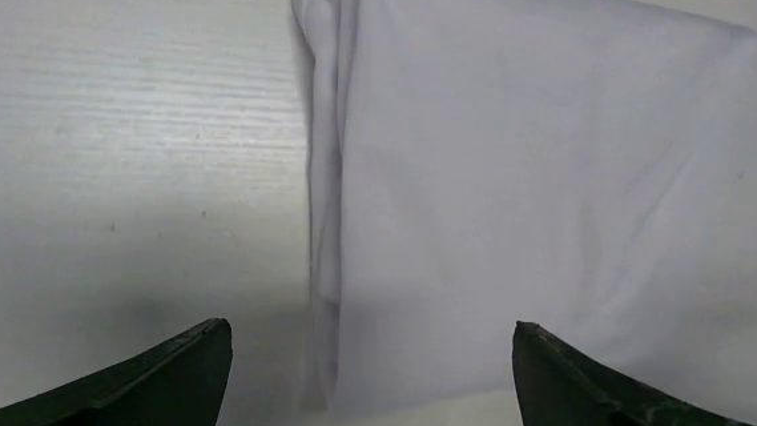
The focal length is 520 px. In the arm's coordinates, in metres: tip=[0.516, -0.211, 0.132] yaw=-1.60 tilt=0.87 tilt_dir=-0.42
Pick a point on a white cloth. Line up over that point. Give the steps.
White cloth: at (518, 163)
Going straight down, the gripper lands at: (284, 286)
Gap right in the picture ≈ 0.129 m
Gap up in the picture ≈ 0.064 m
Picture right, in the arm's axes = (cos(yaw), sin(yaw)) = (cos(-1.60), sin(-1.60)) = (-0.029, -1.000)
Picture up, in the arm's axes = (-sin(yaw), cos(yaw)) = (1.000, -0.029)
Move = gap right · picture right + gap up · picture up = 0.129 · (-0.029, -1.000) + 0.064 · (1.000, -0.029) = (0.060, -0.131) m
Goal = tip + move = (0.516, -0.211) + (0.060, -0.131) = (0.576, -0.342) m
Distance to move = √(0.060² + (-0.131)²) = 0.144 m
Lined up to begin with (within 0.02 m)? 0.144 ≥ 0.02, so no
